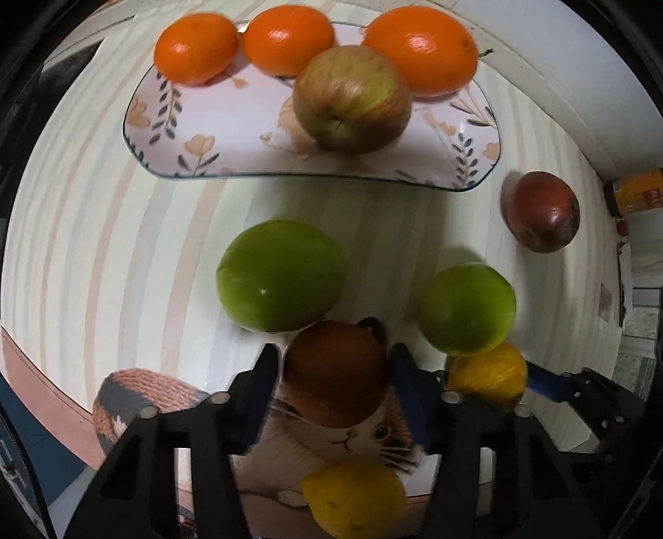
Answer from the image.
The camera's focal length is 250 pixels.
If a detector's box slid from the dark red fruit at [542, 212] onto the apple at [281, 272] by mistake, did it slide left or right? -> Left.
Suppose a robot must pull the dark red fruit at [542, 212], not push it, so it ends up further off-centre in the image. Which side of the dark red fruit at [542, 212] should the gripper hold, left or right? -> Right.
